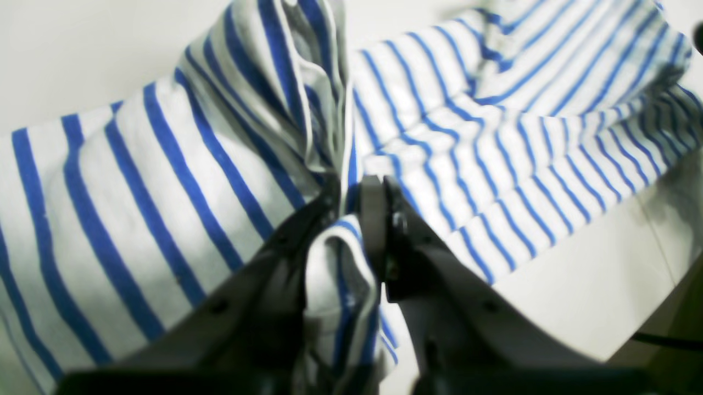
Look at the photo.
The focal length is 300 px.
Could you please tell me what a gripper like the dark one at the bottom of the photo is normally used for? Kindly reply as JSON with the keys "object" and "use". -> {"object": "gripper", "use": "grasping and moving things"}
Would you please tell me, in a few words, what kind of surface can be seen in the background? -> A plain, whitish flat surface.
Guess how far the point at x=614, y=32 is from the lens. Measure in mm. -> roughly 221 millimetres
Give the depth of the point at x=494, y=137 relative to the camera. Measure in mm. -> roughly 181 millimetres
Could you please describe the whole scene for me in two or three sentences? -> A white cloth with blue stripes is spread and folded across a pale surface. At the bottom, dark, blurry gripper fingers are pinching part of the fabric and bunching it up. Another dark, out-of-focus shape can be seen at the right edge, close to the far end of the cloth.
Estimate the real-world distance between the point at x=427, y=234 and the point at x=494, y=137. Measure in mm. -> roughly 124 millimetres
